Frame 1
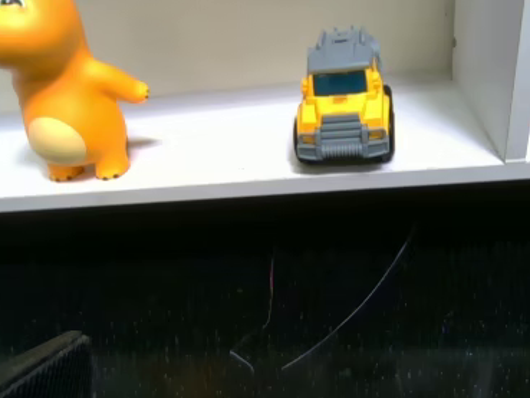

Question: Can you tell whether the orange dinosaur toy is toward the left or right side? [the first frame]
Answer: Left.

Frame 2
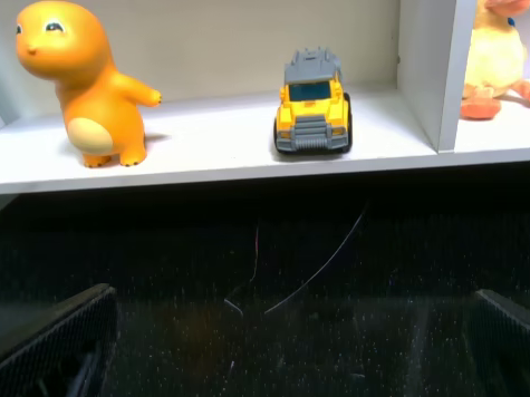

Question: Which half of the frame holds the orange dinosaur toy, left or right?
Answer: Left.

